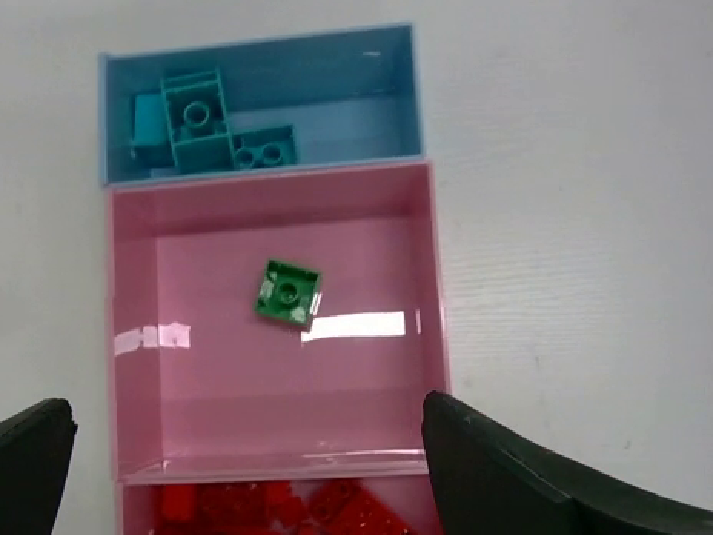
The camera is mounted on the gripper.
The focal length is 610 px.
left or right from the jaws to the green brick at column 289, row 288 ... right
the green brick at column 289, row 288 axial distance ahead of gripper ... 17 cm
